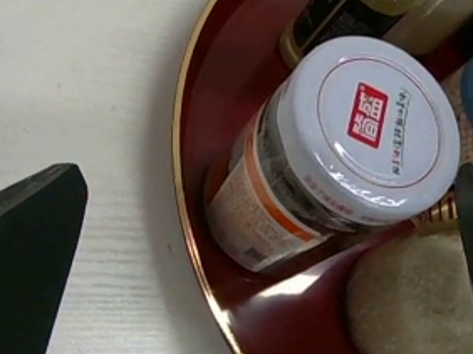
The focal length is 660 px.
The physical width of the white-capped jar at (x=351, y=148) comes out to 0.053 m.
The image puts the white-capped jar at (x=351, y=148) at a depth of 0.195 m.
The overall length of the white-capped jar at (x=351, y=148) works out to 0.096 m.
